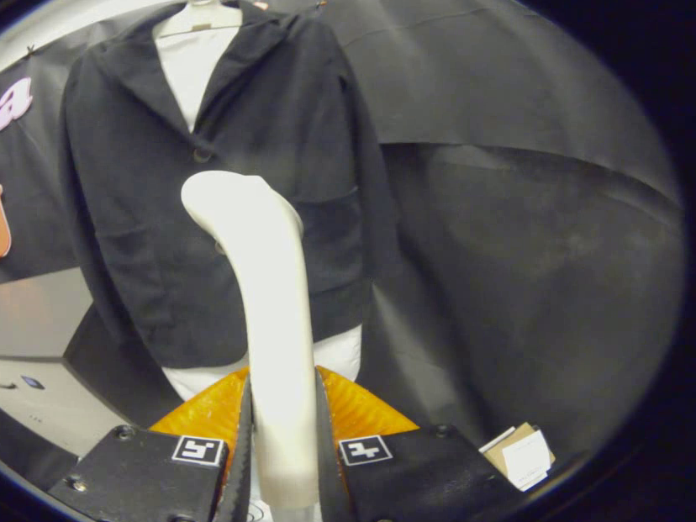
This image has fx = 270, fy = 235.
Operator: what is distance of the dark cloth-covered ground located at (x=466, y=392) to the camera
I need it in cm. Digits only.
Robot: 64.0
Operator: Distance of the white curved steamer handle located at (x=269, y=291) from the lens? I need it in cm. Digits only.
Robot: 11.7
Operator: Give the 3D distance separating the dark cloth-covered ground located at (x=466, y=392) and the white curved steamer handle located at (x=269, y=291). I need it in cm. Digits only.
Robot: 77.6
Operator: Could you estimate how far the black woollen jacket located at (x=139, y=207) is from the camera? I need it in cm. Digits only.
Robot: 21.9
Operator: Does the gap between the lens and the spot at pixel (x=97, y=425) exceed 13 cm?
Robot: yes
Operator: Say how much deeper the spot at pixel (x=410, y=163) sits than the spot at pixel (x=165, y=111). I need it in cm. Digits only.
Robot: 38.1
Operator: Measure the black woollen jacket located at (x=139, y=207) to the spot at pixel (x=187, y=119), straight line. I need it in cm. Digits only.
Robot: 12.3
